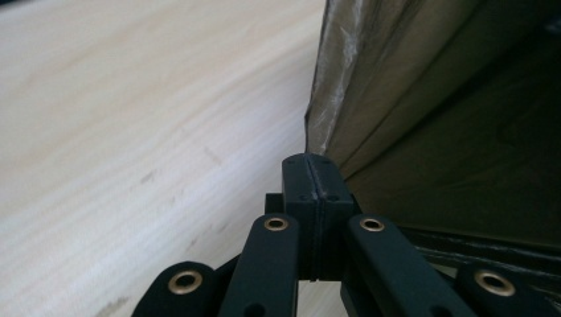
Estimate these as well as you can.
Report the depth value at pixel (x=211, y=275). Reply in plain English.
The range from the camera to pixel (x=211, y=275) is 6.0 centimetres.
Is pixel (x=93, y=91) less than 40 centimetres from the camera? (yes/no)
Yes
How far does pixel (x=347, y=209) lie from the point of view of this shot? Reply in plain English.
From the lens, pixel (x=347, y=209) is about 8.2 centimetres away.
